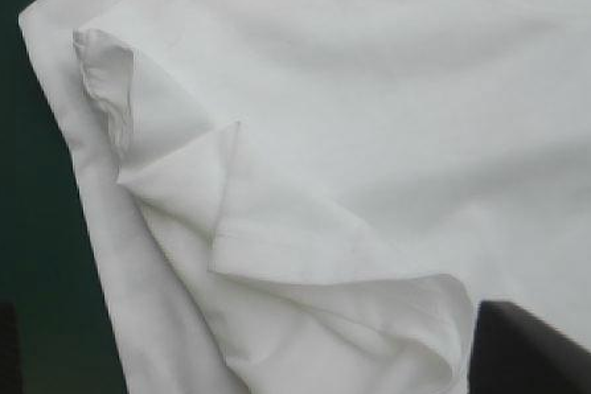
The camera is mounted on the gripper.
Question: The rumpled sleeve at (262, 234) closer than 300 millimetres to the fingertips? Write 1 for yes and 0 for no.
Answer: 1

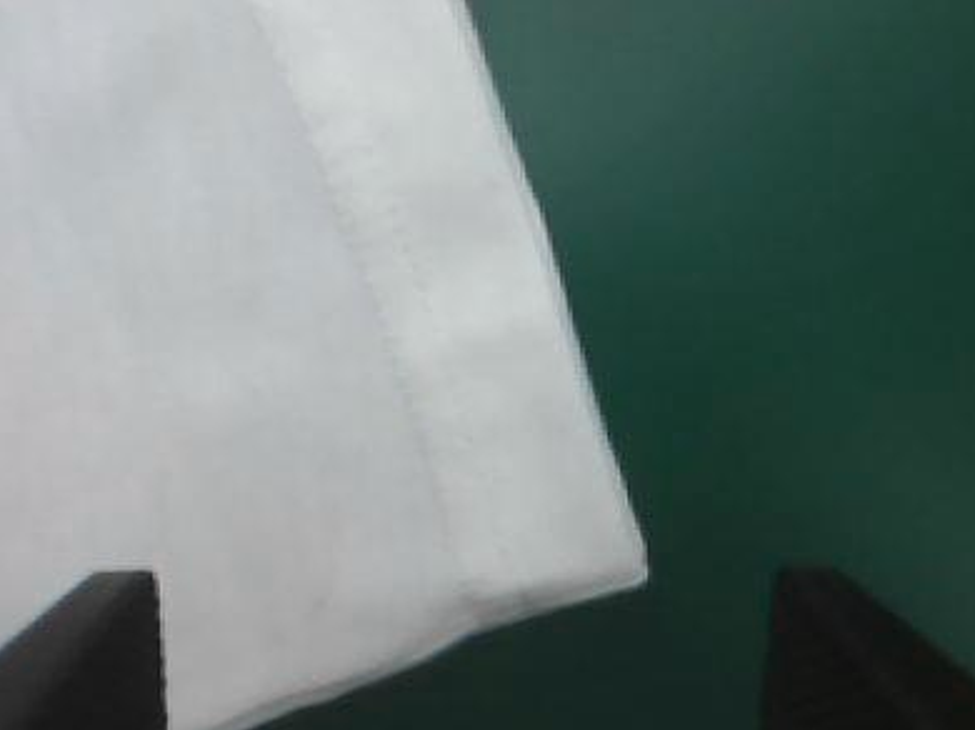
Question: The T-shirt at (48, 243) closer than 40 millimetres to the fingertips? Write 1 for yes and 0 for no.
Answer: 0

